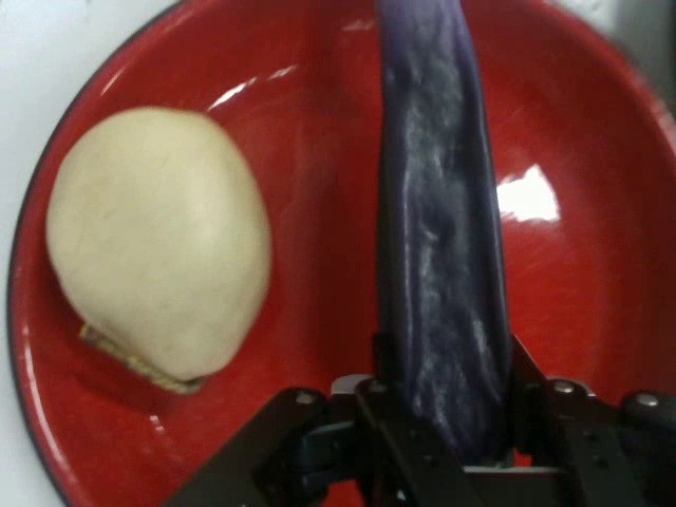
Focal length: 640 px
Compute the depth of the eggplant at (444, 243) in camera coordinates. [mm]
160 millimeters
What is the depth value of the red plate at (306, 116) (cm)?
25.4 centimeters
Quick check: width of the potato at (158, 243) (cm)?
6.8 centimeters
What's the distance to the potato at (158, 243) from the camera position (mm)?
190 millimeters
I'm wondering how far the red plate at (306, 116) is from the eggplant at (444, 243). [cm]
11.4 centimeters
